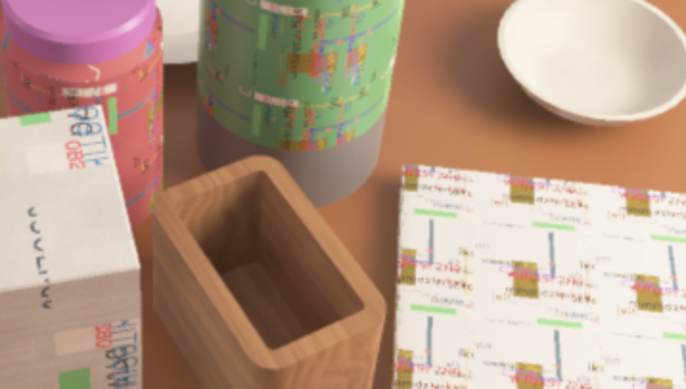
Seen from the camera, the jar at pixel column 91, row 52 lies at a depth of 21 in.
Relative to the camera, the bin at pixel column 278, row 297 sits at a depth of 23 in.
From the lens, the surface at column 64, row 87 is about 21 in away.
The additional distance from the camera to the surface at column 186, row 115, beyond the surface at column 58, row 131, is 9 in.
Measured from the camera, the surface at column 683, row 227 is 25 in away.
